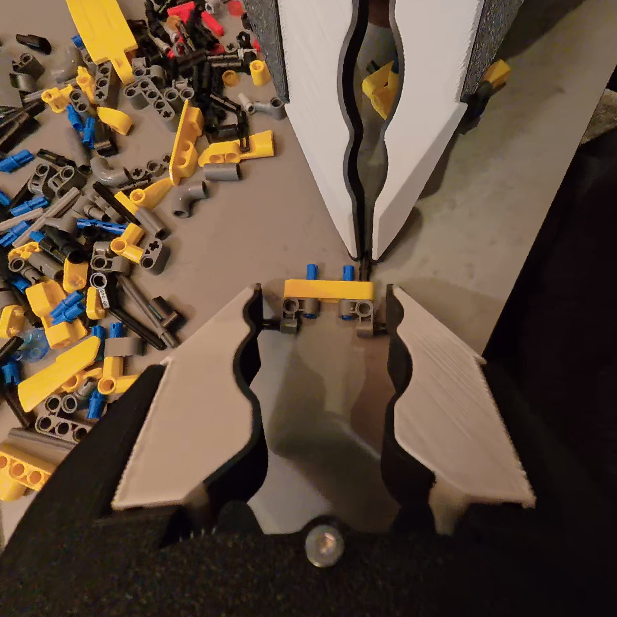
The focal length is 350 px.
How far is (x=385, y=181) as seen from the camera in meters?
0.13

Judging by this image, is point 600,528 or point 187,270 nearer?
point 600,528

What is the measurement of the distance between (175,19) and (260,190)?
11.7 cm

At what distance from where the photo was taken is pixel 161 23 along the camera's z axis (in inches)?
8.19

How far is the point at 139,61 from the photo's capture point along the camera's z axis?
0.19m

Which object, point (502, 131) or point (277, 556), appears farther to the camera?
point (502, 131)

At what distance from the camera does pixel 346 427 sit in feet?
0.47

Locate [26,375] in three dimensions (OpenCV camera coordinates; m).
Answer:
(-0.124, 0.031, 0.161)

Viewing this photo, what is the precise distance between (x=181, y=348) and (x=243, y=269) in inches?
2.82

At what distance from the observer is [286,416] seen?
0.477 feet

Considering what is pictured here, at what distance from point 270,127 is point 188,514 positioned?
0.18 m

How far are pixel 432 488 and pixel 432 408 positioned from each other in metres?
0.02

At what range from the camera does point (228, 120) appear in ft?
0.62

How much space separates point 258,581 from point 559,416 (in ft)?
0.60

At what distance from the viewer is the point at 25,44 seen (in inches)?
8.24

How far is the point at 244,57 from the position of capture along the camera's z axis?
0.625 ft

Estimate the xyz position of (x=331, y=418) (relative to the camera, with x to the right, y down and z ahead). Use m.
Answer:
(0.010, 0.047, 0.143)

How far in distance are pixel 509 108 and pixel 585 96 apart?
0.125ft

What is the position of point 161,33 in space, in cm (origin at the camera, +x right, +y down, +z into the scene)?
(-7.7, -14.6, 19.8)

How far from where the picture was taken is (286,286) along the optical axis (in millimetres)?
152
